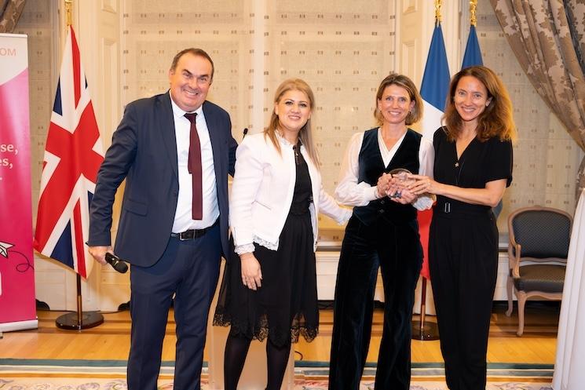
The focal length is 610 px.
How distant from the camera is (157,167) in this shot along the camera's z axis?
2588 mm

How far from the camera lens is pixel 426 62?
464cm

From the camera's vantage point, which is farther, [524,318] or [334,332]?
[524,318]

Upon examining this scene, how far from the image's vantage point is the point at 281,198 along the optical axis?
269 centimetres

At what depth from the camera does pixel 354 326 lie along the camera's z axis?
3.00m

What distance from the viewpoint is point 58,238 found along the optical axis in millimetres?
4477

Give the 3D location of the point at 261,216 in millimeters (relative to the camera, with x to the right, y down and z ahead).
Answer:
(-134, 93, 2674)

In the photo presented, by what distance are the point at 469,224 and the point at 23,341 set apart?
3.24 m

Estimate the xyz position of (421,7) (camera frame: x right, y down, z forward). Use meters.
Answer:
(1.04, -1.51, 4.90)

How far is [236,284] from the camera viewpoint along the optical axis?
2.70m

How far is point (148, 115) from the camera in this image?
2627 millimetres

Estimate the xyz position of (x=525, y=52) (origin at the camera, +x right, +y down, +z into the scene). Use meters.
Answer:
(1.90, -1.16, 4.96)

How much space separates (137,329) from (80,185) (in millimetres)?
2075

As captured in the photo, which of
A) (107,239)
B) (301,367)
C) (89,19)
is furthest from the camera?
(89,19)

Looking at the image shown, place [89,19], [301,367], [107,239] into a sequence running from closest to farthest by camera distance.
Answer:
[107,239] < [301,367] < [89,19]

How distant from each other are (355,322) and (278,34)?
121 inches

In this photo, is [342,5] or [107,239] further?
[342,5]

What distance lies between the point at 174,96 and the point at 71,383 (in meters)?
1.93

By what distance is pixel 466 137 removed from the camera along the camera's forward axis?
2859 mm

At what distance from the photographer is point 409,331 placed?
299cm

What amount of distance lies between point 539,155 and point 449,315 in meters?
2.98

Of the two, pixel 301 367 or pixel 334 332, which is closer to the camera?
pixel 334 332

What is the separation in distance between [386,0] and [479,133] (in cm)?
283
